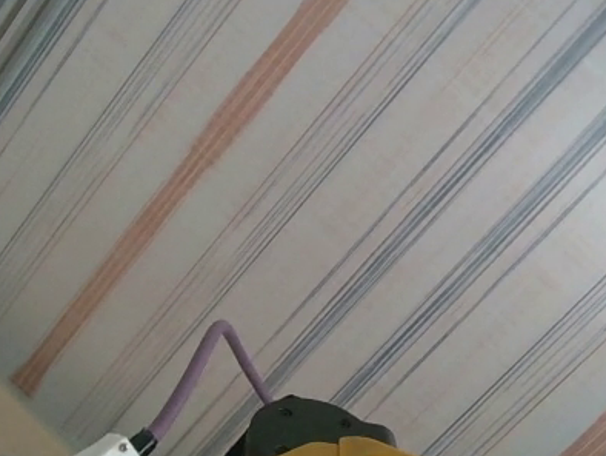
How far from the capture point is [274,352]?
682 mm

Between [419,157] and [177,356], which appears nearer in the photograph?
[419,157]

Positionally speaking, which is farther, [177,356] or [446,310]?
[177,356]

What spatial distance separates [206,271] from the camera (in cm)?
69.0

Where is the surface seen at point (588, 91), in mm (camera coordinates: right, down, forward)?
(284, -135, 584)

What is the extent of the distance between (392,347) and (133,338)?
308 mm

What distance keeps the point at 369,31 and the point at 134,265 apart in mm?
372

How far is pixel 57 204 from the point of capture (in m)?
0.720

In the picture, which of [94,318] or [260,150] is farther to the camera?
[94,318]

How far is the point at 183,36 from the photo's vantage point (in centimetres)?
66.7

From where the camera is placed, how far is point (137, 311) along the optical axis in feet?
2.338

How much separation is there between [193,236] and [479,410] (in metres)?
0.372

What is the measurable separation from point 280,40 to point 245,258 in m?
0.238

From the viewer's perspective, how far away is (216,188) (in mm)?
677

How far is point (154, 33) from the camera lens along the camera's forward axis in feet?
2.209

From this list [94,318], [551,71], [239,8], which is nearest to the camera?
[551,71]

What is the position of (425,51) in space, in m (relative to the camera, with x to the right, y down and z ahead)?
(0.126, -0.180, 0.615)

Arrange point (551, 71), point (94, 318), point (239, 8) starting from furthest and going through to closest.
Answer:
point (94, 318)
point (239, 8)
point (551, 71)

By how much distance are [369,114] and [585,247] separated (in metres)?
0.261

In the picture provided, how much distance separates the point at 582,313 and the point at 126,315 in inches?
20.08

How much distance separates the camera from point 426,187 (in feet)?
2.061

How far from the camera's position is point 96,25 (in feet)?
2.251

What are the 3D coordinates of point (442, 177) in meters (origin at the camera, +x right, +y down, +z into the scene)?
(0.146, -0.052, 0.624)
